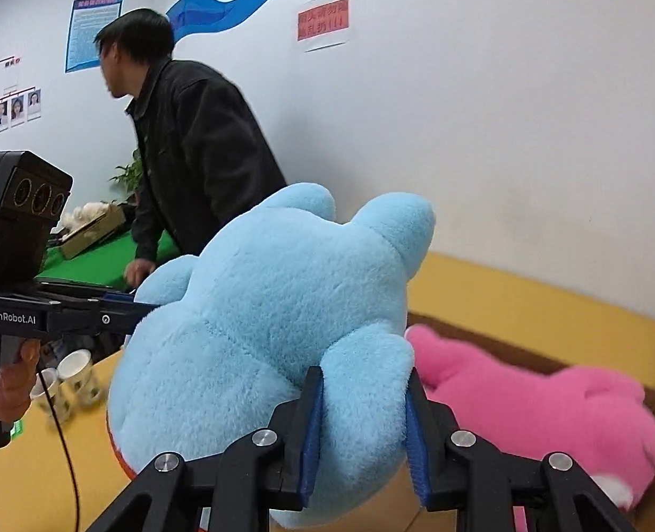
1. which is deeper pixel (286, 243) or pixel (303, 19)
Use a full sentence.
For pixel (286, 243) versus pixel (303, 19), the deeper object is pixel (303, 19).
2. Pixel (441, 129): more than 100 cm from the lens or not? Write 1 for yes and 0 for no.
0
3. How far away does pixel (401, 16) sit from the point where this was shot? Use a full sentence.
The distance between the lens and pixel (401, 16) is 71.2 cm.
4. At what distance from the camera does pixel (435, 192) appear? Use a full sentence.
The distance from the camera to pixel (435, 192) is 84.8 cm.
